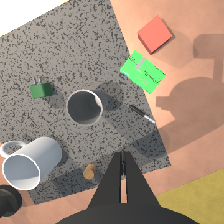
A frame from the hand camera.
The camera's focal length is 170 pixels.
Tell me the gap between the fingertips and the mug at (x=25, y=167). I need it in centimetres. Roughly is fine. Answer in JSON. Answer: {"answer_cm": 33}
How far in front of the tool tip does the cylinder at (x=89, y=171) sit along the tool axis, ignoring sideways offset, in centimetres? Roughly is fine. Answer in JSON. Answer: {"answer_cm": 20}
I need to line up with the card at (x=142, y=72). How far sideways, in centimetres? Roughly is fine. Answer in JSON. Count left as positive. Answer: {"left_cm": -5}
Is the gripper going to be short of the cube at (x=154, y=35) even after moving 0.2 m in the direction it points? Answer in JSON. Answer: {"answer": false}
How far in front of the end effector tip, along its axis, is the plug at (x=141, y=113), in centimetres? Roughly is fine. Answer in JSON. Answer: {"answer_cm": 20}
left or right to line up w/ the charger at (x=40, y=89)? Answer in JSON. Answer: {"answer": "left"}
